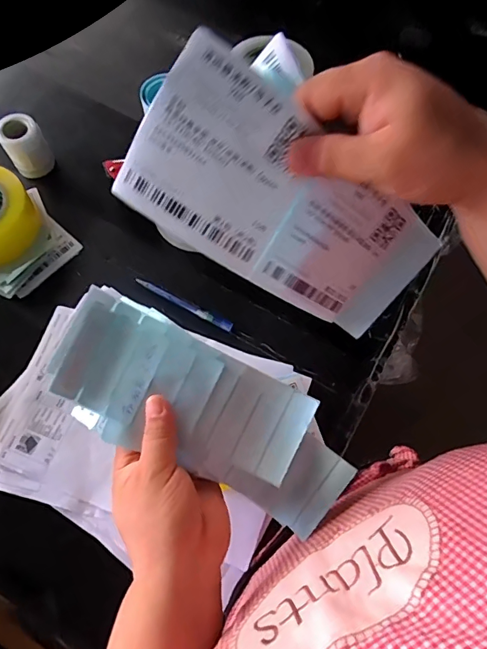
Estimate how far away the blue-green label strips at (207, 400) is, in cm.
33.8
